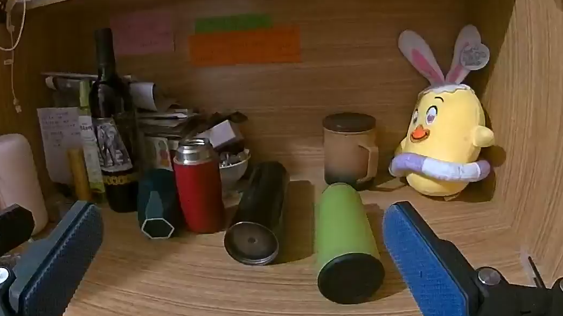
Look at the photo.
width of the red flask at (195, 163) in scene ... 58 millimetres
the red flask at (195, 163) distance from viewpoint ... 417 millimetres
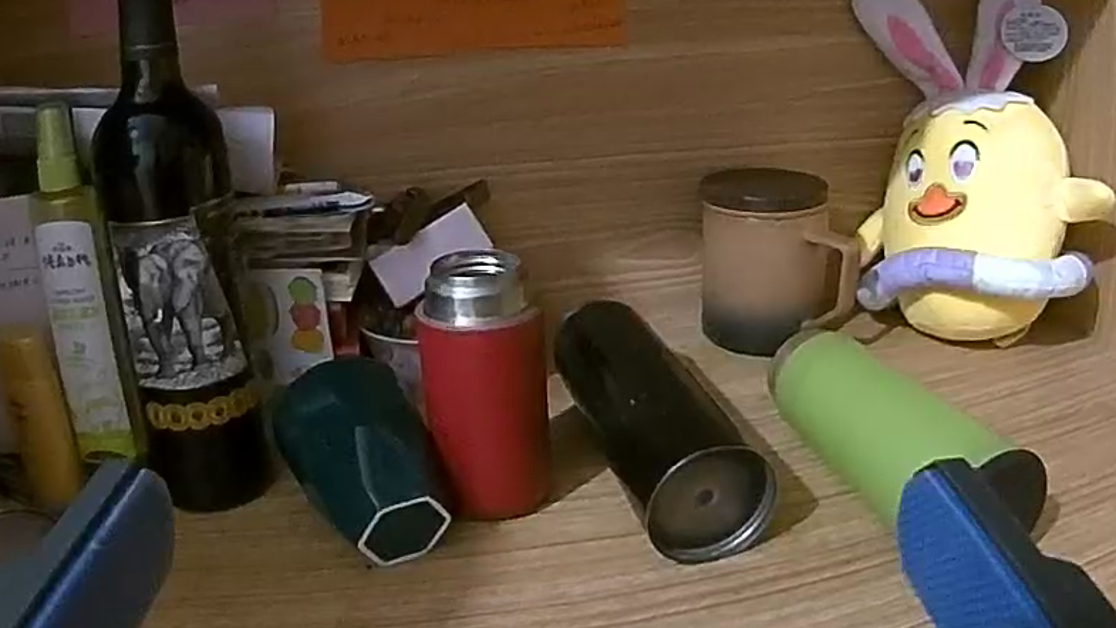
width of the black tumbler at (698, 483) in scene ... 58 millimetres
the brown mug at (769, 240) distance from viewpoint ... 555 millimetres
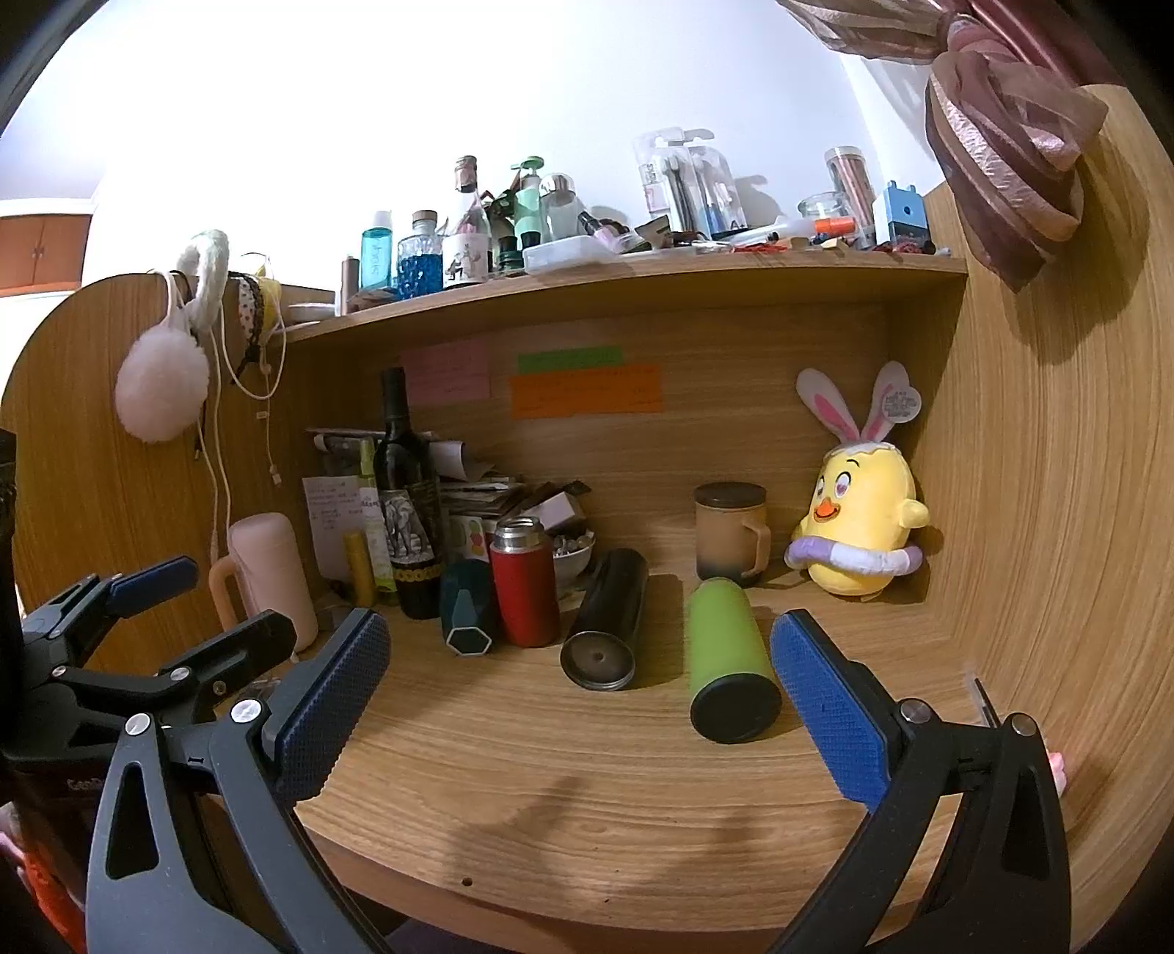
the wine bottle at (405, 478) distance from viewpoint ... 472 millimetres
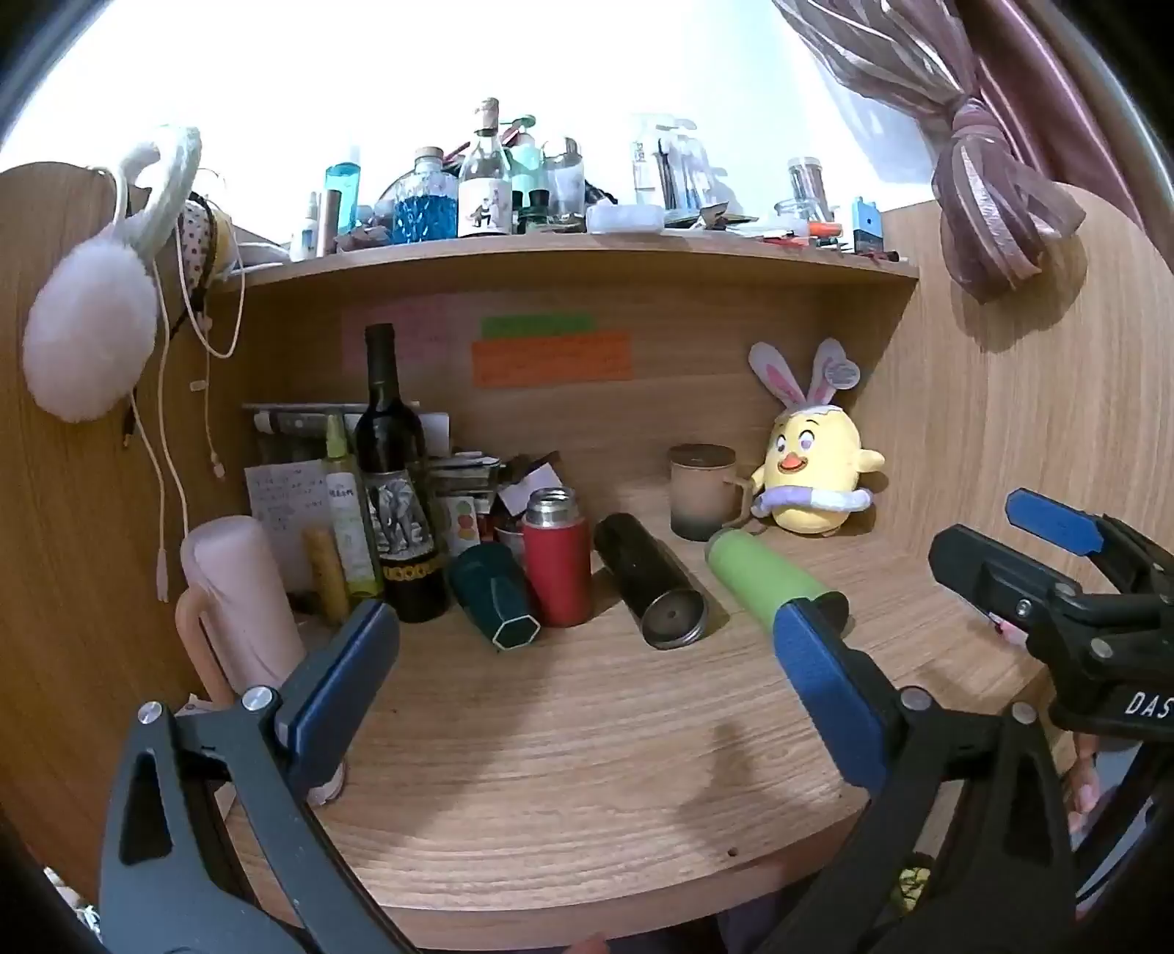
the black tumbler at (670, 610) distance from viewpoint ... 372 millimetres
